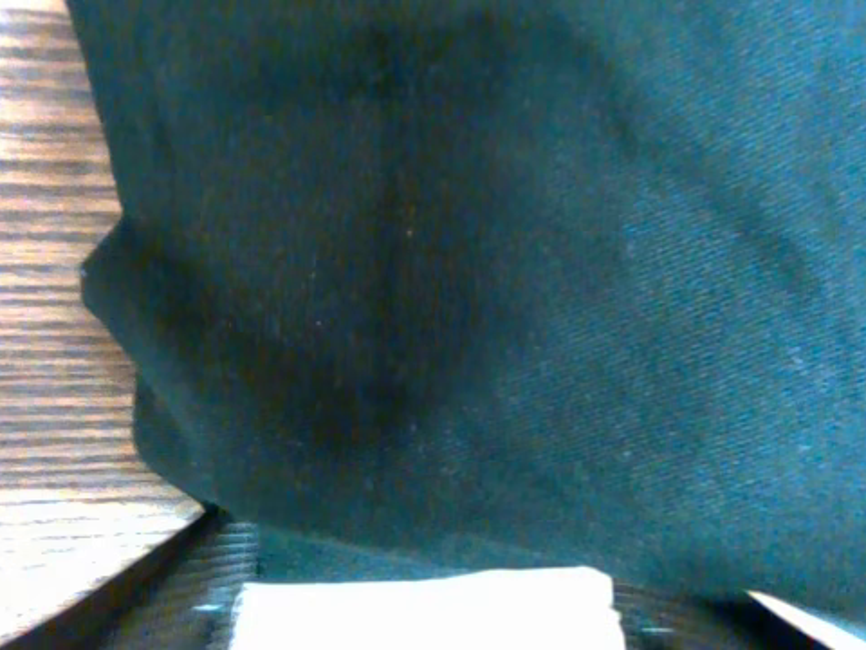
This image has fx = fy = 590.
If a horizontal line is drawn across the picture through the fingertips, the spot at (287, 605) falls below it.
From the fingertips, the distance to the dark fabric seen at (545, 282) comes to 2 in.
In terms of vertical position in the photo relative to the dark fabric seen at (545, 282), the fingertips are further down.
